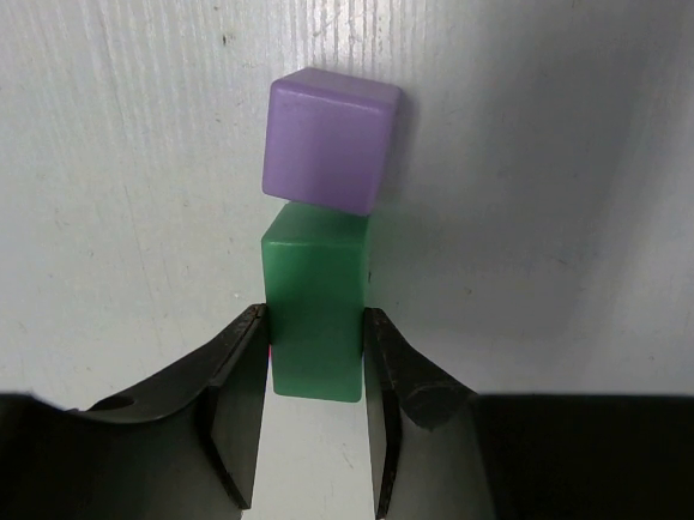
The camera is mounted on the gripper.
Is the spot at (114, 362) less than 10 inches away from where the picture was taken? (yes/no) yes
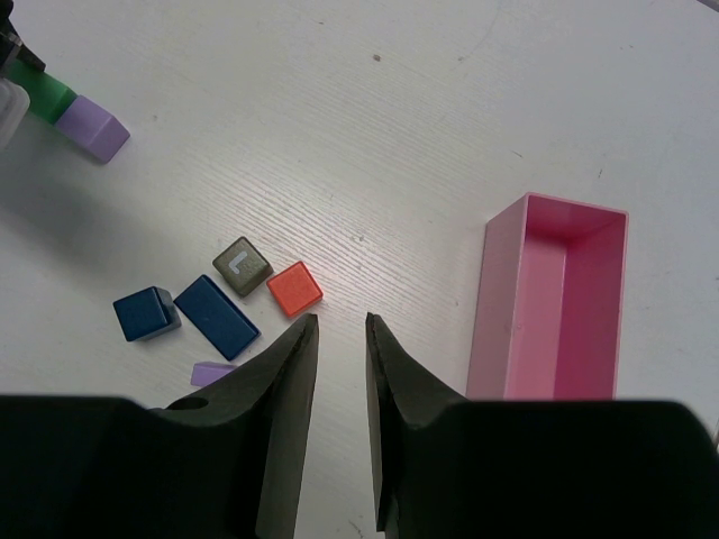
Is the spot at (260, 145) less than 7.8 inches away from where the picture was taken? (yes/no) no
